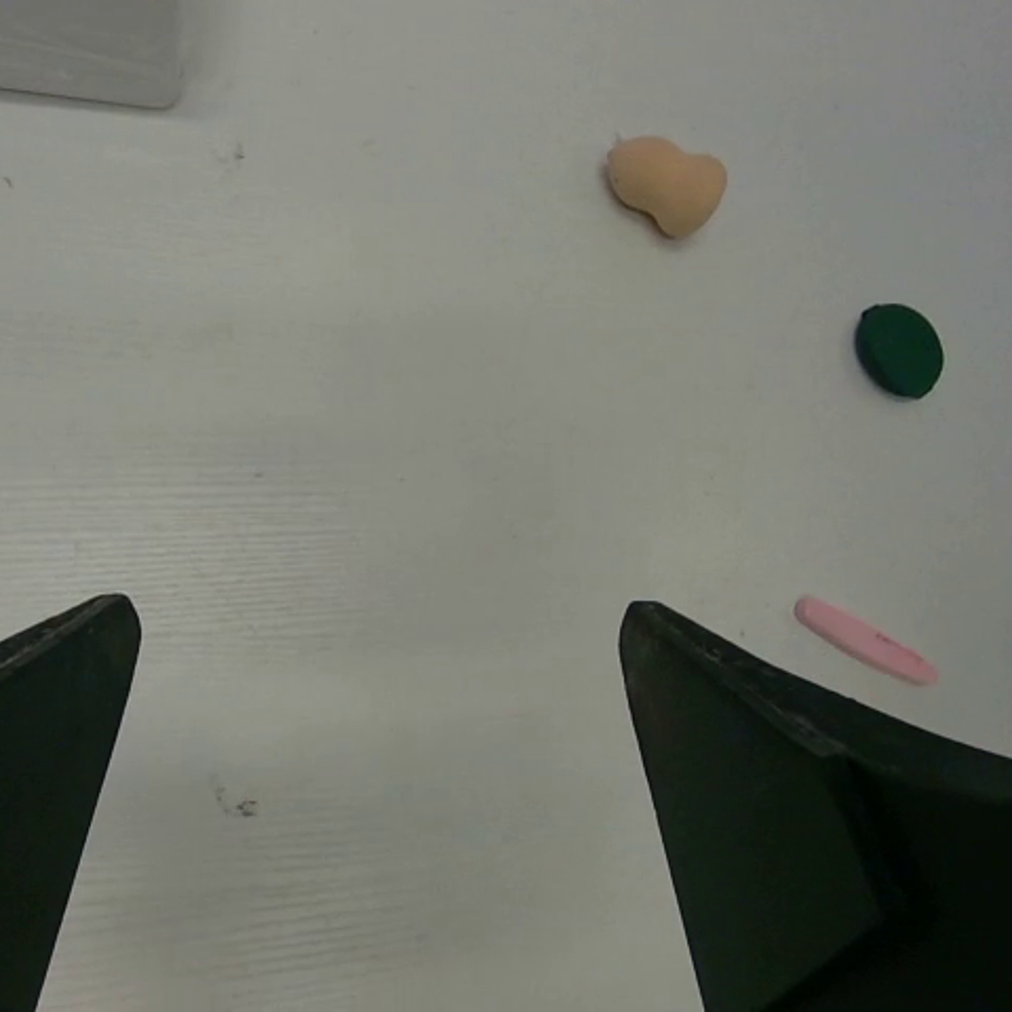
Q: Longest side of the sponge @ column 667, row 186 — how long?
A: 5.6 cm
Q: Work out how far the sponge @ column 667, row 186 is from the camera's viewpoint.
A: 37.9 cm
